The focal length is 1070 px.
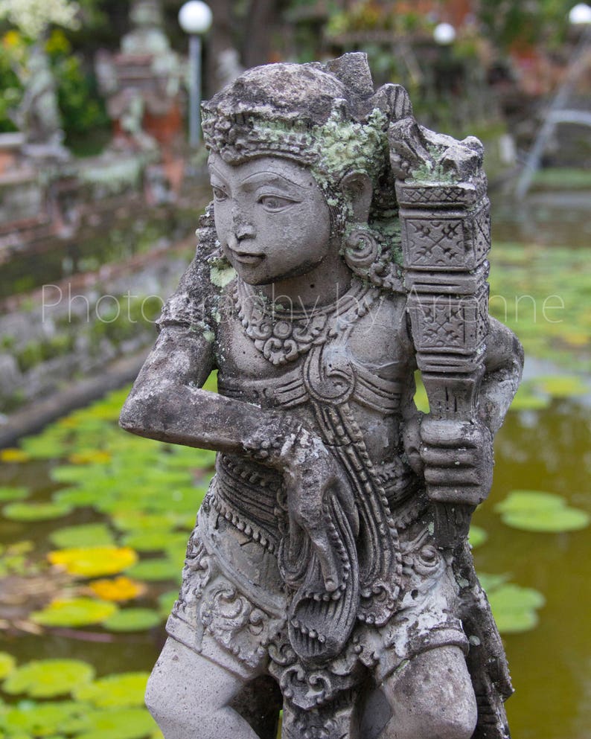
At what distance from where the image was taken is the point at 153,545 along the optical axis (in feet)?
14.1

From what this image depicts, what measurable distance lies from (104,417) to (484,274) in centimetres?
426

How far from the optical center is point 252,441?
192 centimetres

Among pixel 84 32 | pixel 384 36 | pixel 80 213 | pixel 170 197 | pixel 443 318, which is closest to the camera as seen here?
pixel 443 318

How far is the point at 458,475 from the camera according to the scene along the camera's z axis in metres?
1.96

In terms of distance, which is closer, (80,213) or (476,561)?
(476,561)

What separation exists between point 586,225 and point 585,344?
556 cm

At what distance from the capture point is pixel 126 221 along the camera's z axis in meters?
7.98

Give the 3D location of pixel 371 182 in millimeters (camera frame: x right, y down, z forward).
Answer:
(141, -345, 1973)

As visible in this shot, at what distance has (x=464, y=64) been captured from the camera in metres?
18.5

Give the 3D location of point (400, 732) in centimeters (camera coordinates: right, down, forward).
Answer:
(19, 67, 197)

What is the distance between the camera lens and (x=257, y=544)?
6.88 ft

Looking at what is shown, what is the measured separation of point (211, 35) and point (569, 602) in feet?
38.0

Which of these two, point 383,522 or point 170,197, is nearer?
point 383,522

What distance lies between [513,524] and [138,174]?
5007 millimetres

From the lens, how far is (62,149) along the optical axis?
28.7 feet

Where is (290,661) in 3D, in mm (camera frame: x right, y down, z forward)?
(-9, 560, 2041)

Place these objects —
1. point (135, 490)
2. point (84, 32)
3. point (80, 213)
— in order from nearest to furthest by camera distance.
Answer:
1. point (135, 490)
2. point (80, 213)
3. point (84, 32)

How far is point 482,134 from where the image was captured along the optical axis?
17406 millimetres

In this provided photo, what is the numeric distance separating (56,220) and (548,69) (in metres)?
21.5

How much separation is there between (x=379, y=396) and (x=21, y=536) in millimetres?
2838

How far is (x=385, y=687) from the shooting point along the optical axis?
199 centimetres

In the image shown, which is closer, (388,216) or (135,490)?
(388,216)
